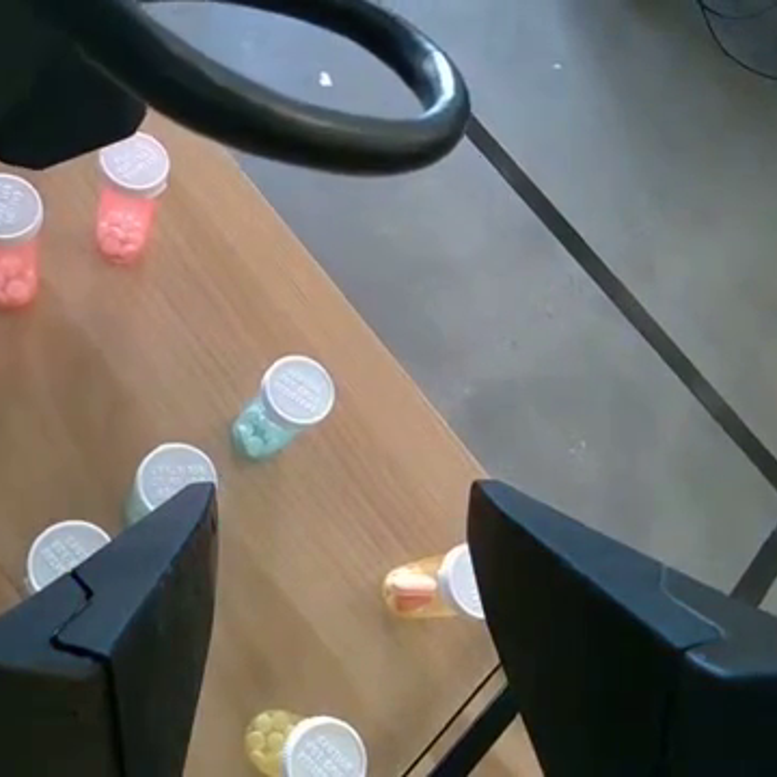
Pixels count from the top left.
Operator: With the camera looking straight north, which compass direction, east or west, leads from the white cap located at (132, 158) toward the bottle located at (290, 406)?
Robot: East.
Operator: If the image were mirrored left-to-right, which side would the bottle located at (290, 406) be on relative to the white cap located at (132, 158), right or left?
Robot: Left.
